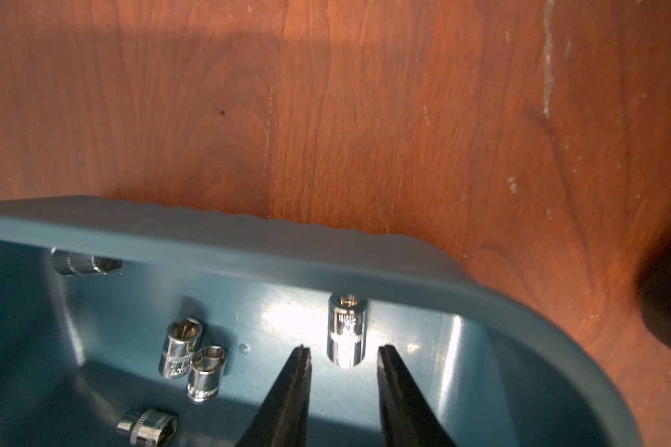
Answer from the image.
aim check on the short socket seen at column 185, row 329, tolerance 50 mm
A. No B. Yes
A
displacement to the chrome socket seen at column 346, row 308, fingertip origin, gripper axes
Roughly is fine.
left 2 mm / up 11 mm / forward 15 mm
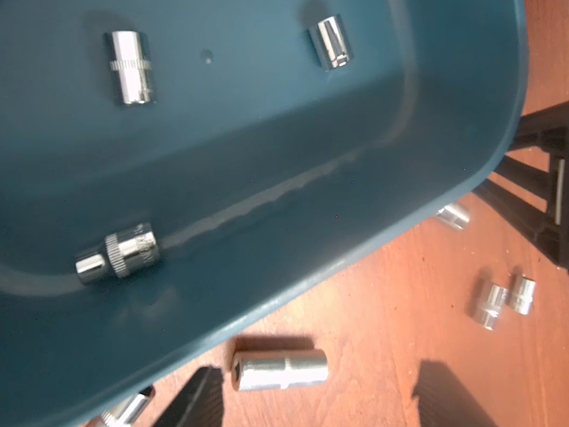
aim check on the silver socket seen at column 115, row 424, tolerance 50 mm
A. Yes B. No
B
